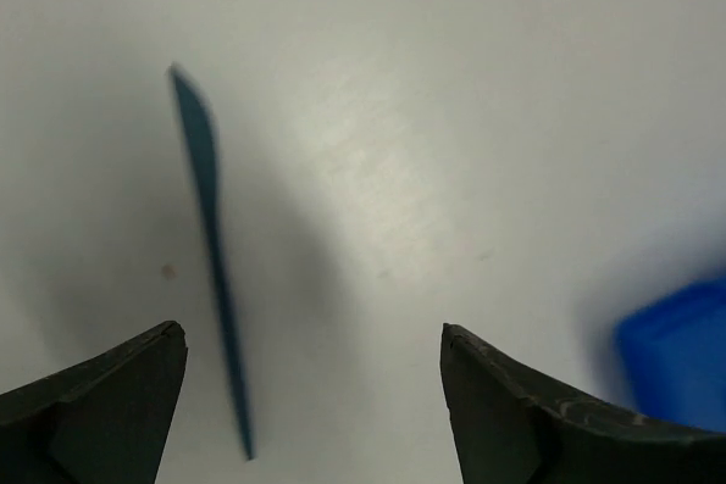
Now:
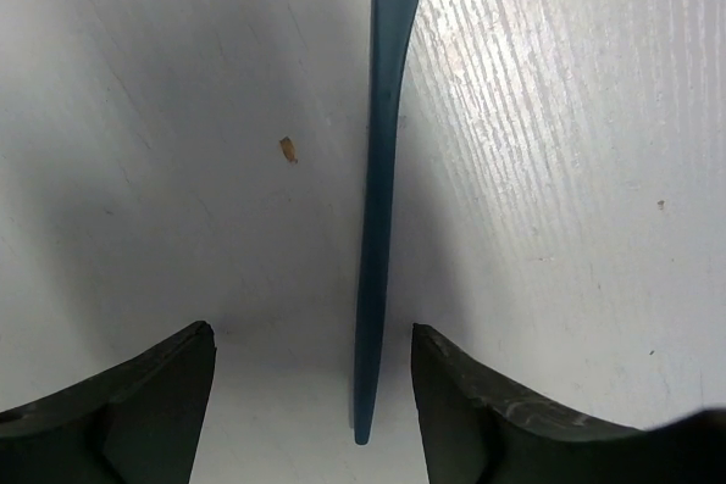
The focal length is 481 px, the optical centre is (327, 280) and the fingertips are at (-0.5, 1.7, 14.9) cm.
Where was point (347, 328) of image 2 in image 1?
[220, 380]
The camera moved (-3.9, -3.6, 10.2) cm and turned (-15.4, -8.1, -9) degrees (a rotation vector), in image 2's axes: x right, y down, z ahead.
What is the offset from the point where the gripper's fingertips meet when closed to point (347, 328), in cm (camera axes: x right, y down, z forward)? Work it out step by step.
Same point in image 1: (220, 380)
Lens distortion: small
Corrected for the turn = (220, 380) rotated by (15.4, 8.1, 9) degrees = (287, 237)
Parallax in y = 237 - 328 = -91 px
Pixels from centre = 237 - 280 = -43 px
Depth = (focal length · move down - pixels from centre · move ahead) / parallax = (481 · (-3.6) - (-43) · 10.2) / (-91) = (-1731.6 - (-438.6)) / (-91) = -1293 / (-91) = 14.2 cm
Right of the camera = (x - centre x) · depth / focal length = (347 - 327) · 14.2 / 481 = 0.6 cm
Down from the camera = (y - centre y) · depth / focal length = (328 - 280) · 14.2 / 481 = 1.4 cm
Offset = (right, down, depth) - fingertips = (0.6, 1.4, 14.2) - (-0.5, 1.7, 14.9) = (1.1, -0.3, -0.7) cm
If I closed now, would that point be between the fingertips? yes
